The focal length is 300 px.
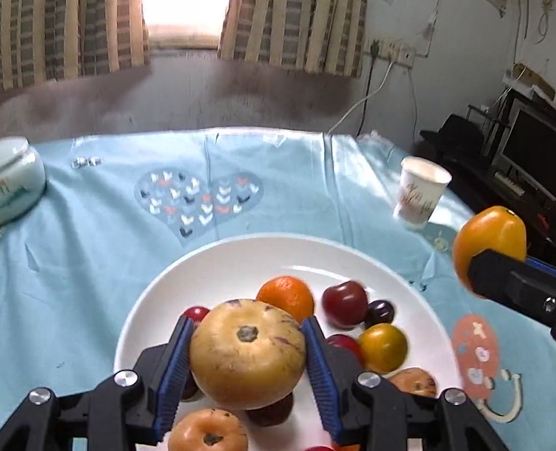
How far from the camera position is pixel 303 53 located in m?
0.757

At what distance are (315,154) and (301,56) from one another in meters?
0.439

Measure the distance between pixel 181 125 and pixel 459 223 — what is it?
34.68 inches

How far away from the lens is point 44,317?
0.193m

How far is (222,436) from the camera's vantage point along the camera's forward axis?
0.434ft

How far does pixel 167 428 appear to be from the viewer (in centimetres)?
6.5

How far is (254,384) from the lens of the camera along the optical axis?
0.092 meters

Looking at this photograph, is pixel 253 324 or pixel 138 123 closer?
pixel 253 324

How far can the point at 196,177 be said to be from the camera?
401 millimetres

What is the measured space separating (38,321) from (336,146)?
53.5 cm

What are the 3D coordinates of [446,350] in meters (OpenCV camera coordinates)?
(0.146, 0.101, 0.208)

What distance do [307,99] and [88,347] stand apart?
3.380 feet

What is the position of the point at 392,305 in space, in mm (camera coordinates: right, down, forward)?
(101, 67, 241)

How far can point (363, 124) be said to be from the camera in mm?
1109

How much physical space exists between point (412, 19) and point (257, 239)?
1.187m

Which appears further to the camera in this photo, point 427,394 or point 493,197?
point 493,197

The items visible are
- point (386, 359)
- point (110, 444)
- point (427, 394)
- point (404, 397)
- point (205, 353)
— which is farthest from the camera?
point (386, 359)

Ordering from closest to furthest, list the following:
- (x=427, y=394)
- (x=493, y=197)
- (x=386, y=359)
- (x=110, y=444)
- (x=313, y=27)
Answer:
(x=110, y=444), (x=427, y=394), (x=386, y=359), (x=313, y=27), (x=493, y=197)

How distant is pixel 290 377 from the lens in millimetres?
99

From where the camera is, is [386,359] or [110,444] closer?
[110,444]

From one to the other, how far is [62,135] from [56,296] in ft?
2.916

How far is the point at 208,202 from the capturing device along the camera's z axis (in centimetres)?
36.7

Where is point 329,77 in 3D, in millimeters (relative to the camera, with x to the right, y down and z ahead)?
(195, -534, 982)
